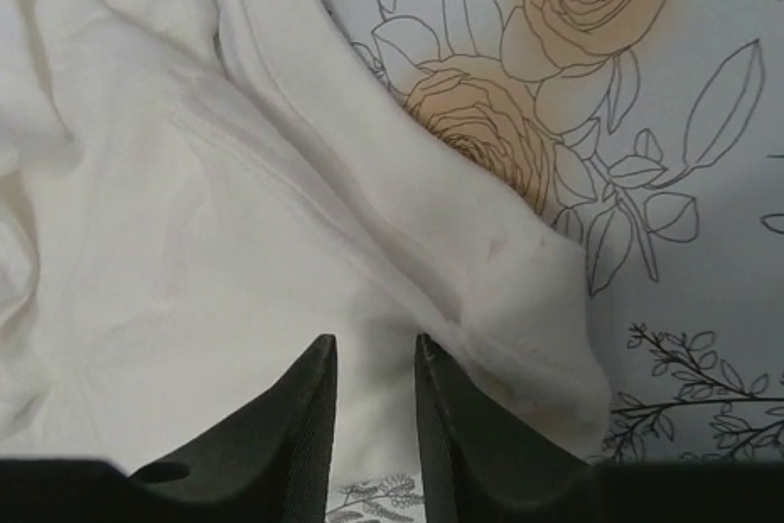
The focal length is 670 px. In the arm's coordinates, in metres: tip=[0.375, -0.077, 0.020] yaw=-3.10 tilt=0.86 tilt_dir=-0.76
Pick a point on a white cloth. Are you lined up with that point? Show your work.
White cloth: at (147, 204)
Going straight down, the gripper lands at: (393, 340)
Gap right in the picture ≈ -0.092 m
Gap up in the picture ≈ 0.021 m
Picture right, in the arm's axes = (cos(yaw), sin(yaw)) = (cos(-3.10), sin(-3.10)) = (-0.999, -0.042)
Picture up, in the arm's axes = (-sin(yaw), cos(yaw)) = (0.042, -0.999)
Move = gap right × picture right + gap up × picture up = -0.092 × (-0.999, -0.042) + 0.021 × (0.042, -0.999) = (0.093, -0.017) m
Goal = tip + move = (0.375, -0.077) + (0.093, -0.017) = (0.468, -0.094) m
Length of the move = √(0.093² + (-0.017)²) = 0.095 m
Lined up (within 0.02 m)? 0.095 ≥ 0.02, so no
